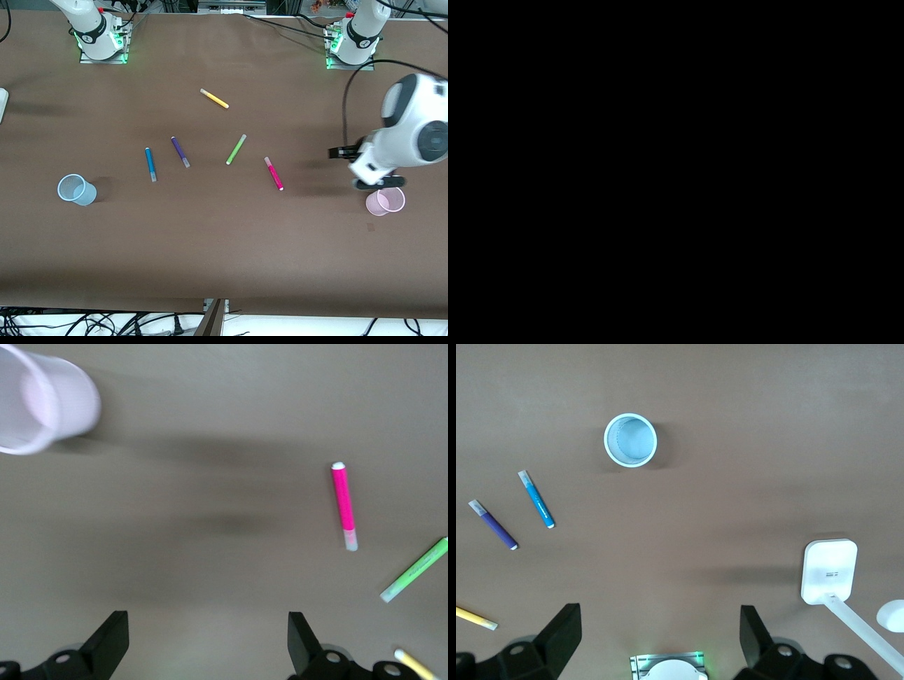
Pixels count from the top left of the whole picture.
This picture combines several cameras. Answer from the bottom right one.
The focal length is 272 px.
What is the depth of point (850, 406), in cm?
55.0
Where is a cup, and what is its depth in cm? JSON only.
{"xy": [631, 440], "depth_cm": 55.0}
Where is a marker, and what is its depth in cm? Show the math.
Pixel: (537, 500)
Edge pixels: (521, 471), (552, 527)
Span in the image = sqrt((552 - 521)^2 + (527 - 471)^2) = 64 px
Real span ≈ 13.4 cm
Distance from the camera = focal length * real span / span in the image = 272 * 13.4 / 64 = 57.0 cm
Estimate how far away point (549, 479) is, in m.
0.573
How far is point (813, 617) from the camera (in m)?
0.698
